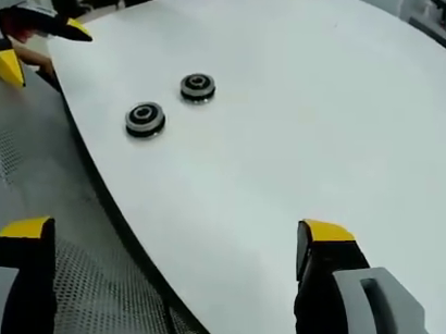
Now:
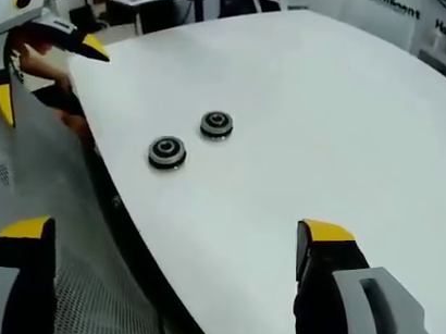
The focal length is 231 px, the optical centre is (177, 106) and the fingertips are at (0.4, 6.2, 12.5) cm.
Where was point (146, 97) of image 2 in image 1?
[124, 67]
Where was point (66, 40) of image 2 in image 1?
[50, 24]
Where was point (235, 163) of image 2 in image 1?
[217, 128]
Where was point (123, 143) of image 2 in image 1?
[100, 113]
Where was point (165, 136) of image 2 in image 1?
[143, 102]
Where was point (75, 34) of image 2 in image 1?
[58, 18]
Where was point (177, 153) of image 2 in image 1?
[155, 119]
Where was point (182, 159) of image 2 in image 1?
[161, 124]
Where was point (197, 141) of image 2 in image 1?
[177, 105]
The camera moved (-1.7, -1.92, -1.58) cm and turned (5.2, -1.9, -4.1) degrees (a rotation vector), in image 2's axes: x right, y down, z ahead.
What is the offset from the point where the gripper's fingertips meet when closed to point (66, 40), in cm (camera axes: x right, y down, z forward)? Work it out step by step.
Same point in image 1: (50, 24)
Lens distortion: too large to triangulate
Estimated depth ≈ 27.5 cm
Right of the camera ≈ -14.8 cm
Down from the camera ≈ -8.8 cm
From the fingertips = (right, down, depth) - fingertips = (-14.8, -8.8, 27.5) - (0.4, 6.2, 12.5) = (-15.2, -15.0, 15.0) cm
If I closed now, would that point be between the fingertips? no
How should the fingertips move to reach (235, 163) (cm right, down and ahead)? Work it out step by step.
Same point in image 1: (217, 128)
Lens distortion: too large to triangulate
Estimated depth ≈ 25.6 cm
Right of the camera ≈ 6.8 cm
Down from the camera ≈ 6.6 cm
From the fingertips = (right, down, depth) - fingertips = (6.8, 6.6, 25.6) - (0.4, 6.2, 12.5) = (6.4, 0.4, 13.1) cm
If I closed now, would that point be between the fingertips? no
